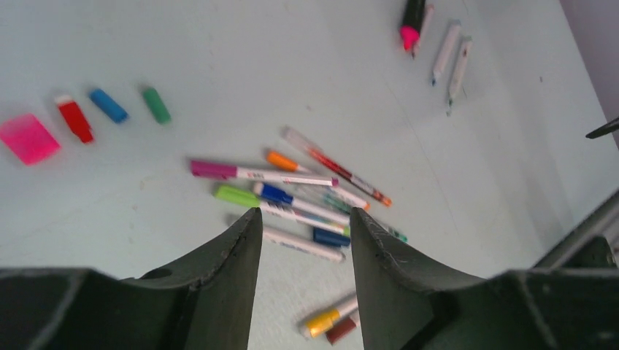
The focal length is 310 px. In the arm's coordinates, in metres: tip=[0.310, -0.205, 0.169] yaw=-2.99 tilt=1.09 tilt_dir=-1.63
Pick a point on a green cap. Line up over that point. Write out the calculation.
Green cap: at (241, 197)
Where the gripper would land: (244, 220)
Error right in the picture ~ -0.005 m
Error up in the picture ~ 0.020 m
Picture right, in the arm's axes = (cos(yaw), sin(yaw)) = (cos(-2.99), sin(-2.99)) = (-0.989, -0.151)
Picture up, in the arm's axes = (-sin(yaw), cos(yaw)) = (0.151, -0.989)
Move = error right * picture right + error up * picture up = -0.005 * (-0.989, -0.151) + 0.020 * (0.151, -0.989) = (0.008, -0.019) m
Goal = tip + move = (0.310, -0.205) + (0.008, -0.019) = (0.318, -0.224) m
Distance to move = sqrt(0.008**2 + (-0.019)**2) = 0.021 m
Already lined up (within 0.02 m)? 0.021 >= 0.02, so no
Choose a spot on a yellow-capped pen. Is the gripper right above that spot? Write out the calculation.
Yellow-capped pen: at (321, 324)
Where the gripper would land: (244, 220)
Error right in the picture ~ 0.076 m
Error up in the picture ~ -0.100 m
Picture right, in the arm's axes = (cos(yaw), sin(yaw)) = (cos(-2.99), sin(-2.99)) = (-0.989, -0.151)
Picture up, in the arm's axes = (-sin(yaw), cos(yaw)) = (0.151, -0.989)
Move = error right * picture right + error up * picture up = 0.076 * (-0.989, -0.151) + (-0.100) * (0.151, -0.989) = (-0.090, 0.087) m
Goal = tip + move = (0.310, -0.205) + (-0.090, 0.087) = (0.220, -0.118) m
Distance to move = sqrt((-0.090)**2 + 0.087**2) = 0.125 m
Lined up (within 0.02 m)? 0.125 >= 0.02, so no
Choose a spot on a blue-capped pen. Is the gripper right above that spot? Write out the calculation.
Blue-capped pen: at (267, 191)
Where the gripper would land: (244, 220)
Error right in the picture ~ 0.019 m
Error up in the picture ~ 0.026 m
Picture right, in the arm's axes = (cos(yaw), sin(yaw)) = (cos(-2.99), sin(-2.99)) = (-0.989, -0.151)
Picture up, in the arm's axes = (-sin(yaw), cos(yaw)) = (0.151, -0.989)
Move = error right * picture right + error up * picture up = 0.019 * (-0.989, -0.151) + 0.026 * (0.151, -0.989) = (-0.015, -0.029) m
Goal = tip + move = (0.310, -0.205) + (-0.015, -0.029) = (0.295, -0.234) m
Distance to move = sqrt((-0.015)**2 + (-0.029)**2) = 0.033 m
Lined up (within 0.02 m)? 0.033 >= 0.02, so no
